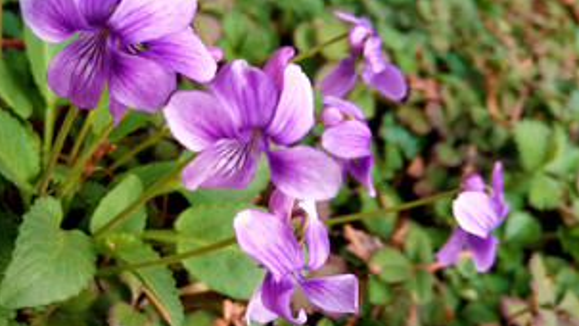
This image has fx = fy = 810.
the green leaf located at column 46, row 259 camera depth: 4.2 inches
the thin green stem located at column 232, row 240 z-depth: 4.0 inches
sensor-to-point column 277, row 234 distance: 3.5 inches
